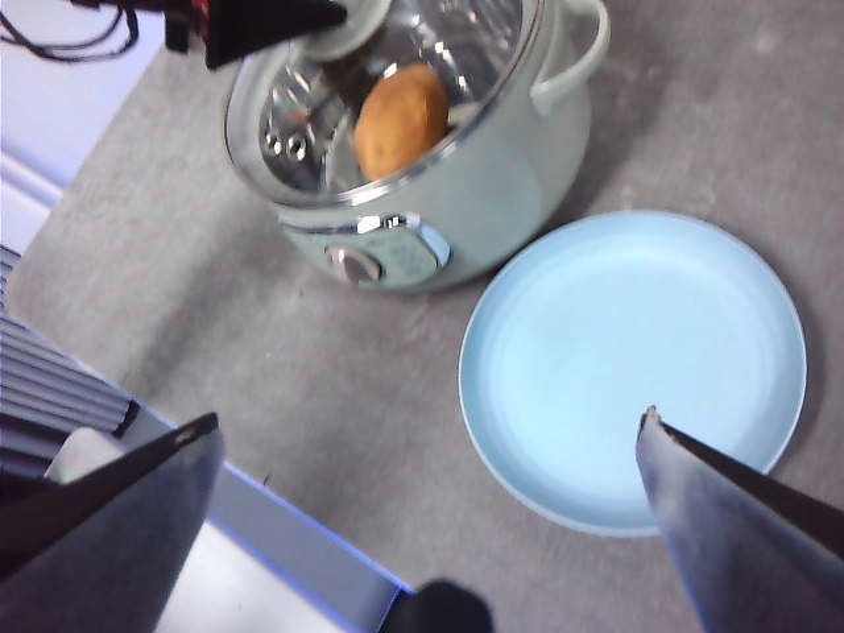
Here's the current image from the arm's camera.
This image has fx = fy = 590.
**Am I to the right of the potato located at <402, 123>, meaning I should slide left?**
yes

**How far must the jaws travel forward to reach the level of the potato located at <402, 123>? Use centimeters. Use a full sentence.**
The approach depth from the fingertips to the potato located at <402, 123> is about 31.6cm.

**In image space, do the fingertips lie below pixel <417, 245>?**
Yes.

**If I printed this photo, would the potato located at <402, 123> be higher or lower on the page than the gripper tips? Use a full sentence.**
In the photo, the potato located at <402, 123> appears higher than the gripper tips.

